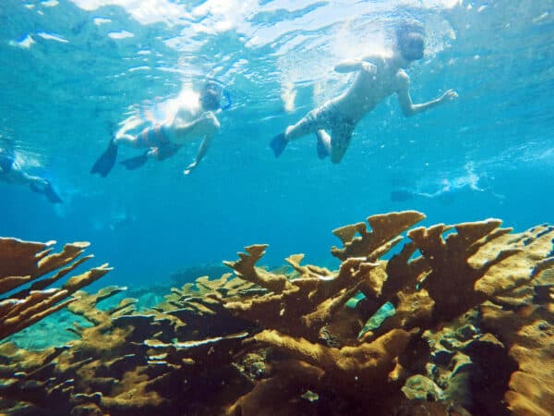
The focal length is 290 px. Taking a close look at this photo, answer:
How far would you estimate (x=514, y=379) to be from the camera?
1.88 meters

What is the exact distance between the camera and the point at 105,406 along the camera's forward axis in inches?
92.4

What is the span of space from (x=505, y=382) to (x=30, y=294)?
3.01 m

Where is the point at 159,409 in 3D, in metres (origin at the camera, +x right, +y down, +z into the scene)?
(-0.91, 1.56, 2.28)

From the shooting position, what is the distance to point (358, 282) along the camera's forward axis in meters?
2.04

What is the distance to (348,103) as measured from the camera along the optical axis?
8867mm

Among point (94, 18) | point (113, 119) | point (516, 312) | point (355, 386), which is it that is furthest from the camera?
point (113, 119)

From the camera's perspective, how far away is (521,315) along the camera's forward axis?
2.24 metres

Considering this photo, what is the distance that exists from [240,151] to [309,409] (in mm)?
28901

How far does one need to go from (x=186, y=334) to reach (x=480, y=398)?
2328 mm

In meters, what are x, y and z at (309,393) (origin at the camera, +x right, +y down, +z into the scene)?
(0.24, 1.35, 2.15)

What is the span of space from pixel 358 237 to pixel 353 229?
0.59ft

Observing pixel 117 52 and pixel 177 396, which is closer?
pixel 177 396

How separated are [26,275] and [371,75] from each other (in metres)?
9.15

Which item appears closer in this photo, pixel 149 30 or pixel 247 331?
pixel 247 331

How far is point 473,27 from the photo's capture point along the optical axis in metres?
11.8

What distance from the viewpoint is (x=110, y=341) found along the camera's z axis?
308 centimetres

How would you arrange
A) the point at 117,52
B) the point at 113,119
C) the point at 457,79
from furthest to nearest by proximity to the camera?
the point at 113,119 → the point at 457,79 → the point at 117,52

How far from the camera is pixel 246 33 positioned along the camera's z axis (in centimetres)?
1218

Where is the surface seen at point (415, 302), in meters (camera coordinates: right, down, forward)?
(1.00, 0.69, 2.13)

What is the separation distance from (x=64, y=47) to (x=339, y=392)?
1595 cm

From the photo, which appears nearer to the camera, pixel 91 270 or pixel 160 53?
pixel 91 270

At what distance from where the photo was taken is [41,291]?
1.76 m
